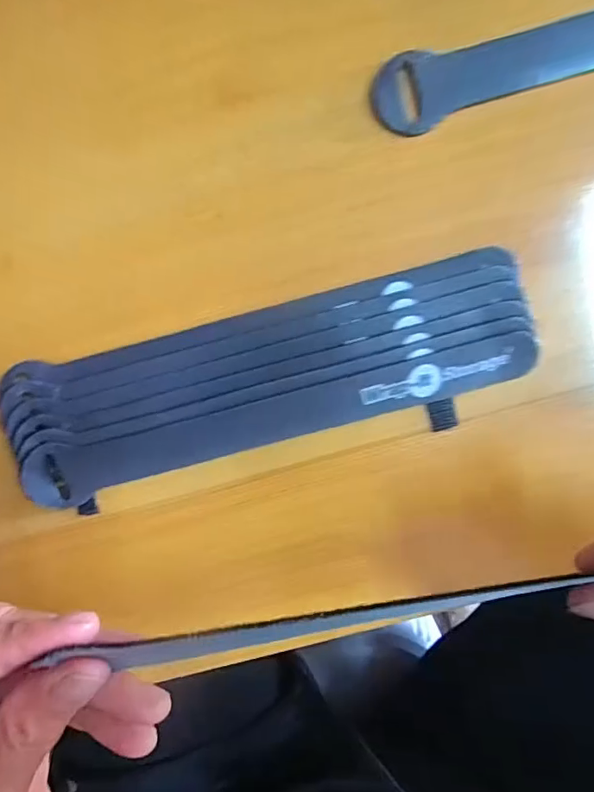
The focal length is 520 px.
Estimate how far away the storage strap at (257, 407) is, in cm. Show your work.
Edges: (9, 446), (534, 335)
Physical size: about 20.6 cm
Size in pixels = sqrt((534 - 9)^2 + (446 - 335)^2) = 537 px
Depth = focal length * physical size / size in pixels = 520 * 20.6 / 537 = 19.9 cm
